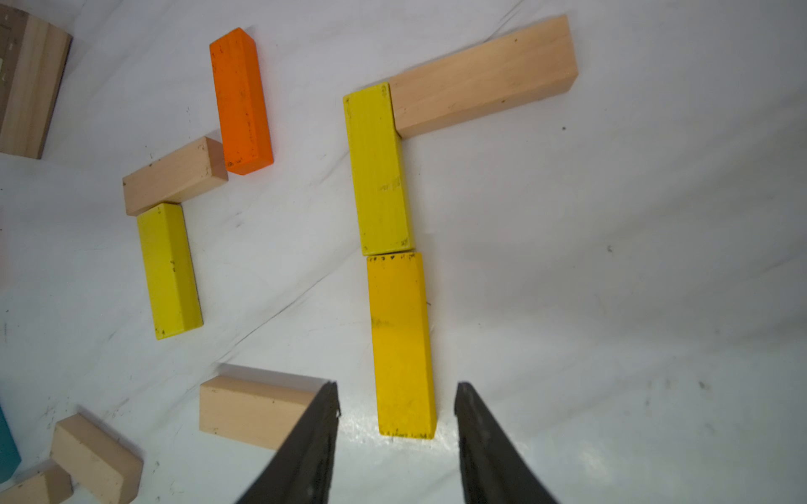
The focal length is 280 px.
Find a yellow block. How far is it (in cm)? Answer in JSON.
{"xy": [161, 223], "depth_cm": 20.4}
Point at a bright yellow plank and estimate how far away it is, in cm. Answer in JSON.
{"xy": [379, 182], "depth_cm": 15.5}
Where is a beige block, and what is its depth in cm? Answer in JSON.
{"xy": [102, 466], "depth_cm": 21.2}
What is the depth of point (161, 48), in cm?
23.4
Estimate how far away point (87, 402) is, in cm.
24.2
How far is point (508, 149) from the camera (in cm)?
14.9
